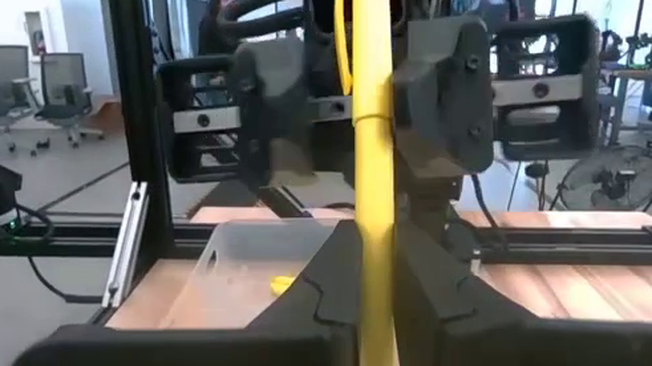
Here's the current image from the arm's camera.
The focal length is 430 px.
Which one is deeper in the image, pixel [125, 81] or pixel [531, 131]?
1) pixel [125, 81]
2) pixel [531, 131]
Answer: 1
Need the closer of pixel [118, 202] and pixel [234, 223] to the camera.
1) pixel [234, 223]
2) pixel [118, 202]
Answer: 1
Estimate how far from the lens pixel [570, 157] is.
1) 16.9 centimetres
2) 6.5 centimetres
3) 10.5 centimetres
Answer: 1
